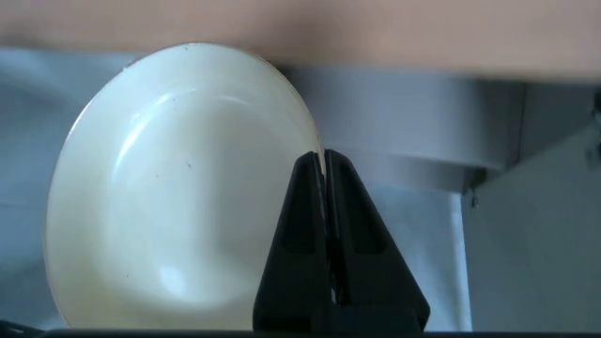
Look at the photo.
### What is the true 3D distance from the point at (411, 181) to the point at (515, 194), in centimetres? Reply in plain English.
Measured point to point, the point at (411, 181) and the point at (515, 194) are 36.3 centimetres apart.

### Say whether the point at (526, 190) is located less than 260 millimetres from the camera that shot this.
Nope

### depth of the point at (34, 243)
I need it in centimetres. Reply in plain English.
The z-distance from the camera to the point at (34, 243) is 62.8 centimetres.

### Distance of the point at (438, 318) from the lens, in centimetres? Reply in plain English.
Measured from the camera, the point at (438, 318) is 81.7 centimetres away.

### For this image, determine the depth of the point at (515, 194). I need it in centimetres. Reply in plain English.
From the viewpoint of this photo, the point at (515, 194) is 45.3 centimetres away.

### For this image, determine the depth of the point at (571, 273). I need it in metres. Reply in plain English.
The camera is separated from the point at (571, 273) by 0.308 metres.

